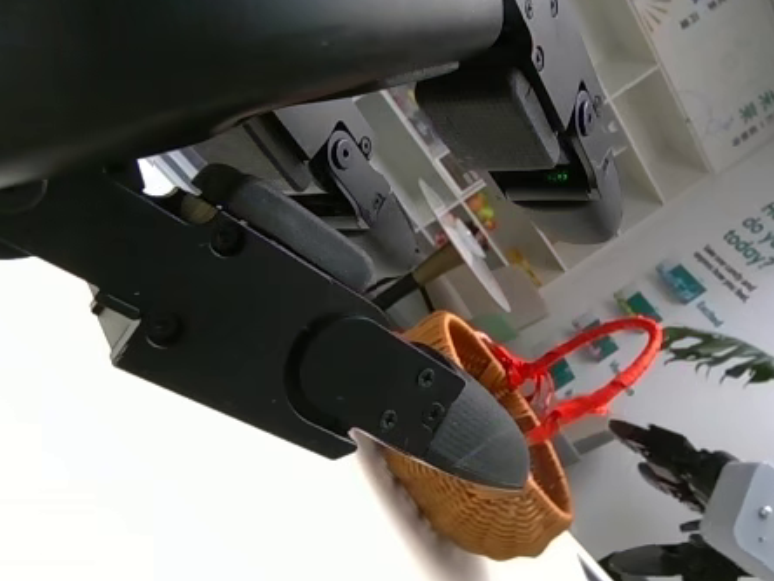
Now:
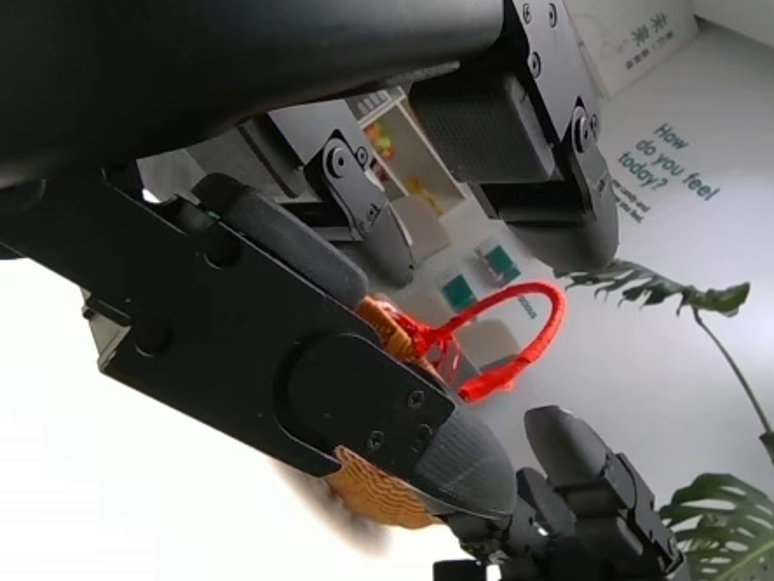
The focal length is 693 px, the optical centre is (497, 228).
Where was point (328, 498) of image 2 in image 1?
[415, 517]
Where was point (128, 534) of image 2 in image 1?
[229, 504]
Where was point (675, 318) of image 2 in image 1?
out of view
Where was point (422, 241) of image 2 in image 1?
[521, 312]
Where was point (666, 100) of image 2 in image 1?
out of view
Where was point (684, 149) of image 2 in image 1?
out of view
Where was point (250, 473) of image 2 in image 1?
[343, 478]
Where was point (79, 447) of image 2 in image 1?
[193, 418]
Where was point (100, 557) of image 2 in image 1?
[203, 517]
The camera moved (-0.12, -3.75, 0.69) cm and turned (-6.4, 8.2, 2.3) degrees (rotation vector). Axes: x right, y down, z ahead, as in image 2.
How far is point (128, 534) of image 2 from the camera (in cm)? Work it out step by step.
Same point in image 1: (229, 504)
Lens distortion: small
Corrected for the turn = (229, 504) rotated by (6.4, -8.2, -2.3) degrees = (131, 445)
Shift in y = 445 − 534 = -89 px
Pixels from centre = 445 − 228 = 217 px
Depth = (focal length × move down − pixels from centre × move ahead) ÷ shift = (693 × (-3.75) − 217 × 0.69) ÷ (-89) = (-2598.75 − 149.73) ÷ (-89) = -2748.48 ÷ (-89) = 30.9 cm
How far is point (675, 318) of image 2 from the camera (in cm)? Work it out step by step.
Same point in image 1: out of view, so can't triangulate
Depth by eye ≈ 305.0 cm
